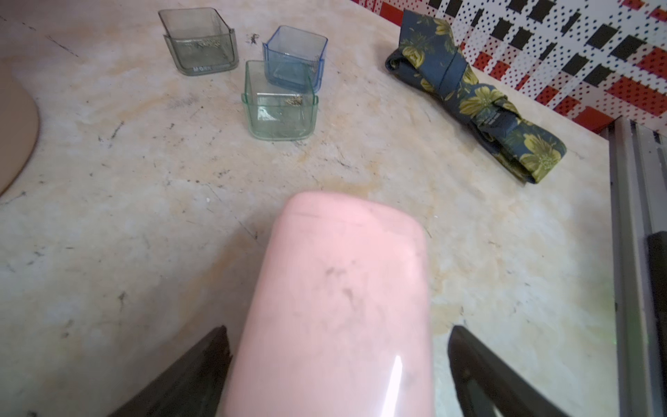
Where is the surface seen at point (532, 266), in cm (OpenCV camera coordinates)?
(15.0, 4.3, 17.9)

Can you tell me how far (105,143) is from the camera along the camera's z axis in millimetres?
166

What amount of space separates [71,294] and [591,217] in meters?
0.39

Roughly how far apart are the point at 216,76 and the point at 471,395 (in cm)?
27.8

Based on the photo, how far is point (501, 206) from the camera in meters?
0.20

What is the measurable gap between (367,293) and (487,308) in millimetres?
130

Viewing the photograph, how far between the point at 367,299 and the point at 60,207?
7.42 inches

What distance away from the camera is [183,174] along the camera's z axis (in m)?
0.16

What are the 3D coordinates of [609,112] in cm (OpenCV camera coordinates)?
(39.7, -12.8, 33.9)

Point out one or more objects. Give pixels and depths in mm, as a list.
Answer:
- folded floral cloth (479, 96): 229 mm

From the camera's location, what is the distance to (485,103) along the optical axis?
227mm

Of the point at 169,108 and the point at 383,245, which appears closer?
the point at 383,245

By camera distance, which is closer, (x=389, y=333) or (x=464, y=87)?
(x=389, y=333)

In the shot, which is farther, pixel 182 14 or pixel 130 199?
pixel 182 14

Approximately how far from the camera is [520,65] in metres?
0.36

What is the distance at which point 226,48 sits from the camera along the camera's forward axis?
0.22 meters

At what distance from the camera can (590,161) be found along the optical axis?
267 mm

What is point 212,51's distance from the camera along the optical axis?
213 millimetres
